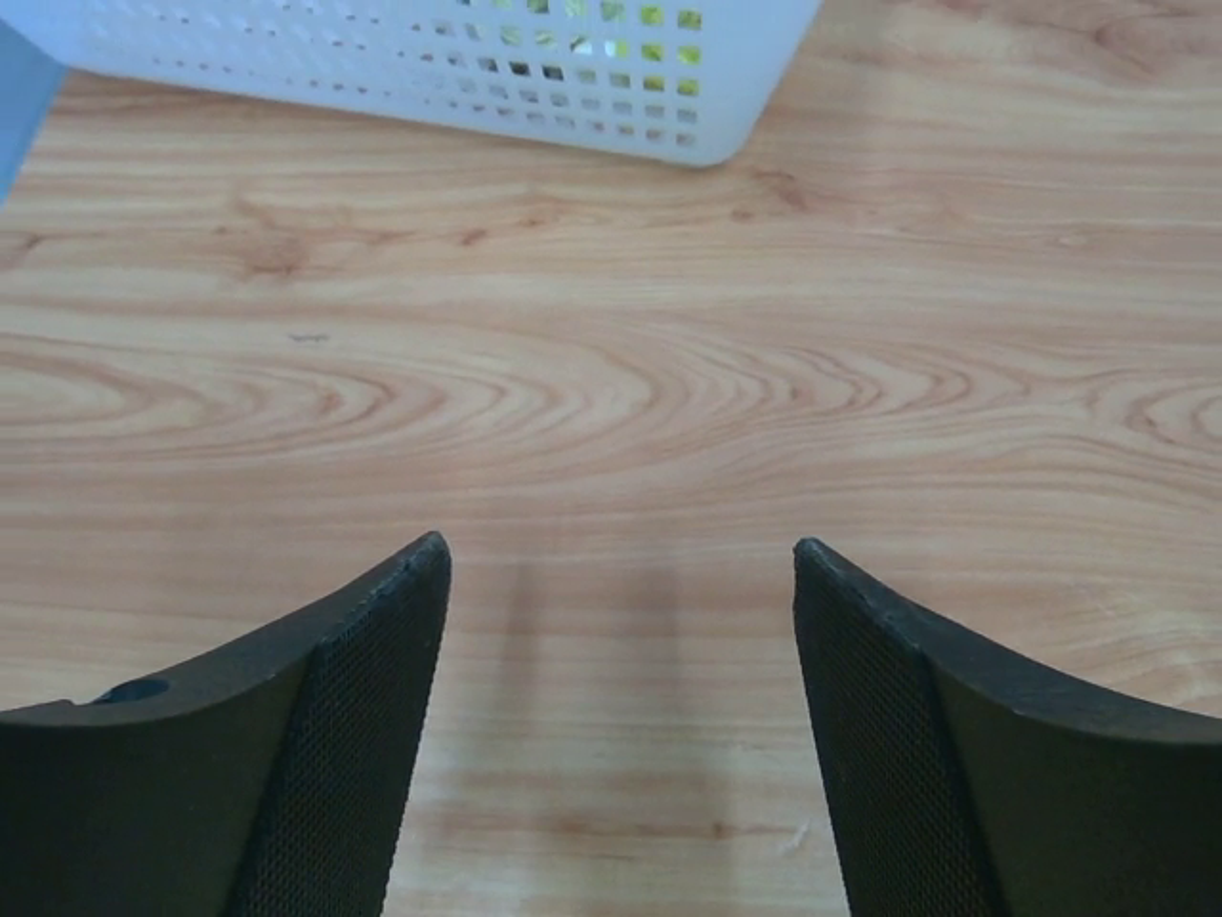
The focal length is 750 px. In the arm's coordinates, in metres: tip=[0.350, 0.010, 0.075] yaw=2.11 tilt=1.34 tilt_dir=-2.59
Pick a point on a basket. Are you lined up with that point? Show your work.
Basket: at (669, 81)
Going straight down, the gripper lands at: (627, 643)
Gap right in the picture ≈ 0.014 m
Gap up in the picture ≈ 0.154 m
Picture right, in the arm's axes = (cos(yaw), sin(yaw)) = (cos(2.11), sin(2.11)) = (-0.513, 0.858)
Picture up, in the arm's axes = (-sin(yaw), cos(yaw)) = (-0.858, -0.513)
Move = gap right · picture right + gap up · picture up = 0.014 · (-0.513, 0.858) + 0.154 · (-0.858, -0.513) = (-0.139, -0.067) m
Target = tip + move = (0.350, 0.010) + (-0.139, -0.067) = (0.211, -0.057) m
Length of the move = √((-0.139)² + (-0.067)²) = 0.154 m
Lined up (within 0.02 m)? 0.154 ≥ 0.02, so no
